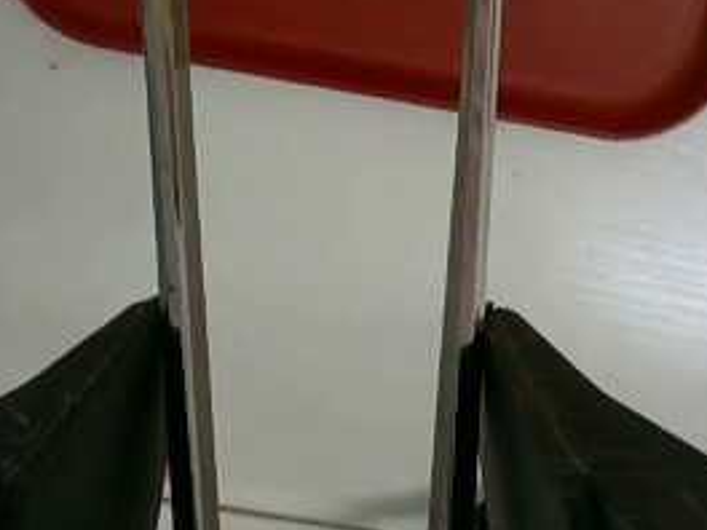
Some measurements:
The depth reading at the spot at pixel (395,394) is 36.5 cm.
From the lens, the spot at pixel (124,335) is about 13.2 cm away.
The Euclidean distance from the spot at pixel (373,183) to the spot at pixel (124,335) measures 20.7 cm.
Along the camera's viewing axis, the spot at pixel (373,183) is 33.3 cm out.
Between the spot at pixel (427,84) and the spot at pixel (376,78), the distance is 1.6 cm.
